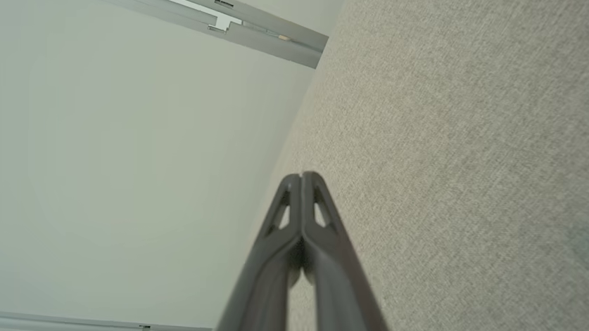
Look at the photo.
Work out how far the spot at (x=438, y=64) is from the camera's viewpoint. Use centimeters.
20.8 cm
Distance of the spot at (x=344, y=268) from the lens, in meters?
0.071 m
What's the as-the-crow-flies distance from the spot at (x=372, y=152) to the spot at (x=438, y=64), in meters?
0.074 m
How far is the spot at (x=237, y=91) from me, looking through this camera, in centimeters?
70.6 cm
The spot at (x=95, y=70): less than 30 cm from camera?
nope
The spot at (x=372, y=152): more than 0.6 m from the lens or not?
nope
